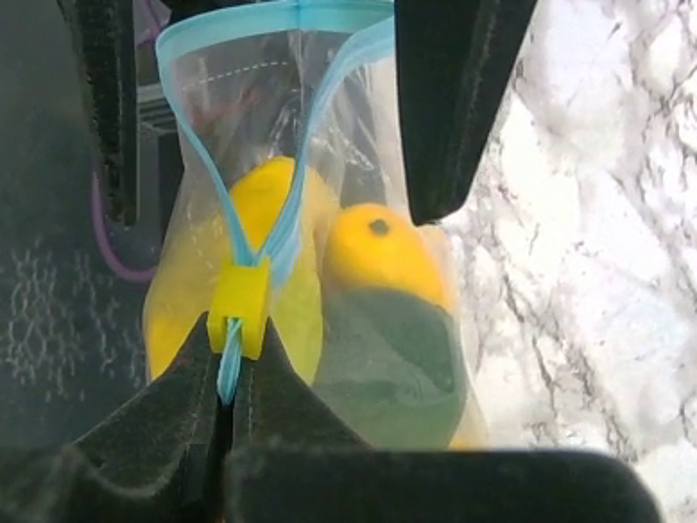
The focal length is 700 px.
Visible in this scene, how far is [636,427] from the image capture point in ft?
1.382

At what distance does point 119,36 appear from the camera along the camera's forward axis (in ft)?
0.277

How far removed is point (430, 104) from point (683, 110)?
41.3 cm

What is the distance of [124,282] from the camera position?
484 millimetres

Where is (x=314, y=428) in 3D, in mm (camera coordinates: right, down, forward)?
(-4, 20, 85)

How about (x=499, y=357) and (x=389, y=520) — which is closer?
(x=389, y=520)

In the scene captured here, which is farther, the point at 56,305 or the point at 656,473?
the point at 56,305

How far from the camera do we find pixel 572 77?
478 mm

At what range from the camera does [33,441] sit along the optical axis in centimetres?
46.4

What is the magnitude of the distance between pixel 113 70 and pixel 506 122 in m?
0.418

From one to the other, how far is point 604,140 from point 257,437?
1.419 ft

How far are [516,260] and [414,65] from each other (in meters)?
0.354

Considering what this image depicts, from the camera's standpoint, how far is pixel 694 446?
0.415 metres

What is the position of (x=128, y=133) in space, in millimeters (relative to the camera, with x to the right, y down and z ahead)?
(-30, -18, 93)

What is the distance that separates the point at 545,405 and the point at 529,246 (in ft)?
0.320

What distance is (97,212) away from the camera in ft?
1.632

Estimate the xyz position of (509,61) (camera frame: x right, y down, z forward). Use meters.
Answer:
(0.022, -0.027, 0.098)

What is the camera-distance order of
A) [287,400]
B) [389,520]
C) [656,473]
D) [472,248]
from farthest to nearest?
1. [472,248]
2. [656,473]
3. [287,400]
4. [389,520]

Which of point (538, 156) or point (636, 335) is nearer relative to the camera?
point (636, 335)

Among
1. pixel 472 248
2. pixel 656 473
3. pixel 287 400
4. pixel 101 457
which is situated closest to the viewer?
pixel 101 457

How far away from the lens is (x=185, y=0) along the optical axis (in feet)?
1.275

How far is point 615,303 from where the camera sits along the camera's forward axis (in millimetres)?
439

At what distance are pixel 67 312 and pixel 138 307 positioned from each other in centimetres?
5.5
